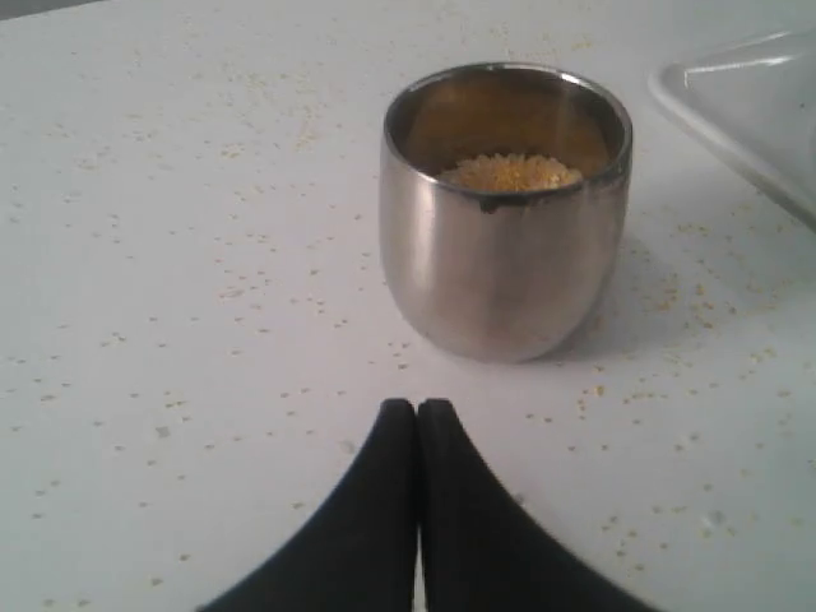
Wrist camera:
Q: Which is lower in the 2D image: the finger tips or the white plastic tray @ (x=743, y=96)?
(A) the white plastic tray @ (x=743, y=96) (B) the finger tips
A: (B) the finger tips
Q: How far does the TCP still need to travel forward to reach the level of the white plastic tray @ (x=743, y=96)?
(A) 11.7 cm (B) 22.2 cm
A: (B) 22.2 cm
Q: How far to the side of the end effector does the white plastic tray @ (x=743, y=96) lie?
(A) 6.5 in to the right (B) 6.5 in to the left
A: (A) 6.5 in to the right
